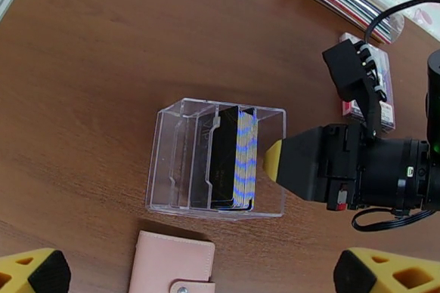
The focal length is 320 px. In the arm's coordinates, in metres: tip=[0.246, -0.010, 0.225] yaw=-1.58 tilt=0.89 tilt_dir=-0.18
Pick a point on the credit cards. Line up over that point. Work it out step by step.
Credit cards: at (235, 159)
Where the gripper would land: (163, 246)
Error right in the picture: about 0.058 m
Error up in the picture: about 0.077 m
Picture right, in the arm's axes = (cos(yaw), sin(yaw)) = (cos(-1.58), sin(-1.58)) = (-0.009, -1.000)
Picture up, in the arm's axes = (-sin(yaw), cos(yaw)) = (1.000, -0.009)
Move = error right * picture right + error up * picture up = 0.058 * (-0.009, -1.000) + 0.077 * (1.000, -0.009) = (0.076, -0.059) m
Target = tip + move = (0.246, -0.010) + (0.076, -0.059) = (0.322, -0.069) m
Length of the move = sqrt(0.076^2 + (-0.059)^2) = 0.096 m
Lined up already (within 0.02 m)? 0.096 >= 0.02, so no
